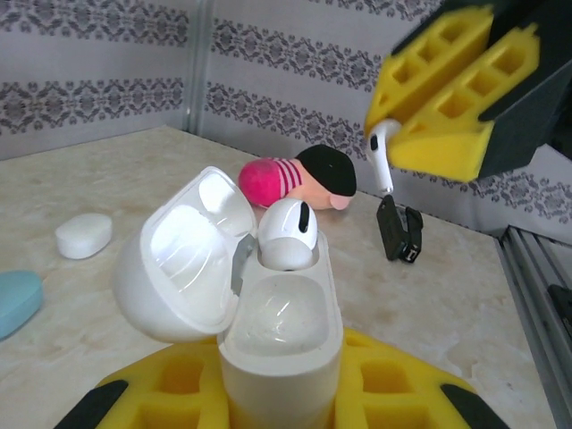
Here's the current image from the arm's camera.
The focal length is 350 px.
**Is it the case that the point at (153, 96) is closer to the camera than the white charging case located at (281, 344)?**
No

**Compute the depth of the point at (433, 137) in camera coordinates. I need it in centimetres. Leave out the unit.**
13.5

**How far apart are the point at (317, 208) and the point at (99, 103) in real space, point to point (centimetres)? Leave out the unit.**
42.6

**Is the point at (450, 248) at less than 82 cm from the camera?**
Yes

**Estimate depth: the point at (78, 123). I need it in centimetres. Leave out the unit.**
58.8

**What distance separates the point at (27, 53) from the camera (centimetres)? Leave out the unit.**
48.0

